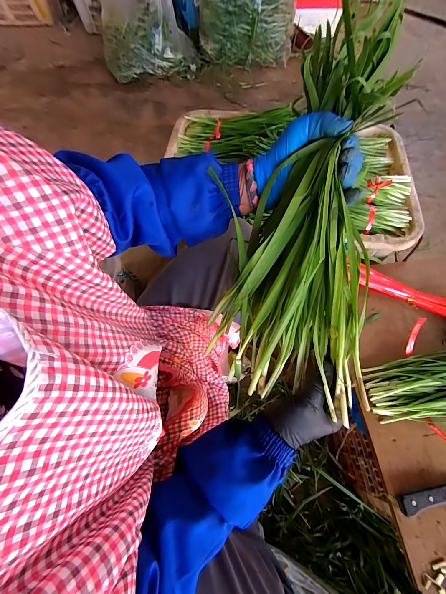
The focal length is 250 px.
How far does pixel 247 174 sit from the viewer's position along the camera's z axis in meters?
0.305

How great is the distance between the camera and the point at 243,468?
255mm

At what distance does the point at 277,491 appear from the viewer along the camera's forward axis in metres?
0.632

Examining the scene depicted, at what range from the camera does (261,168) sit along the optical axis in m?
0.305

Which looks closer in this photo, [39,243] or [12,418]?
[12,418]

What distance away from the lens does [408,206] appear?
635 millimetres

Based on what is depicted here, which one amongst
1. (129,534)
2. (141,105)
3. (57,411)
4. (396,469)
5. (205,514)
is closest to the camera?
(57,411)

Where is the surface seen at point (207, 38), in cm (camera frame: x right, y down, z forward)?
(-8.9, -154.1, 163.5)

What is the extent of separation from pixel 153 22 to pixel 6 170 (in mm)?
2009

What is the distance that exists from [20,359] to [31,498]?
0.084 m

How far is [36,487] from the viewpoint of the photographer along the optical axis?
0.485ft

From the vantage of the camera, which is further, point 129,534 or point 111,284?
point 111,284

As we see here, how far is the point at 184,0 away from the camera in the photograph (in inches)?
68.81

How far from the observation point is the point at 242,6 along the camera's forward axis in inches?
56.53

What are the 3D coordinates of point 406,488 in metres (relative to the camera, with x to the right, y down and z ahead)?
(0.314, 0.330, 0.397)

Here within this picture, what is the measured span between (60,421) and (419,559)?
22.60 inches

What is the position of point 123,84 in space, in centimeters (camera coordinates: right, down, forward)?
(-58.4, -124.6, 161.2)

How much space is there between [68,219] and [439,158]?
161.7 cm

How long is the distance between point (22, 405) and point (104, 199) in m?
0.230

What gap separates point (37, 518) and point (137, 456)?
10.2 centimetres

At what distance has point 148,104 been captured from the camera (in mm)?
1528

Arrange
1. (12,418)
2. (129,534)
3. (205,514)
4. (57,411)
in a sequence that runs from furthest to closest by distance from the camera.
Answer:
(205,514) → (129,534) → (57,411) → (12,418)

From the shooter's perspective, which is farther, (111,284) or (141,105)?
(141,105)
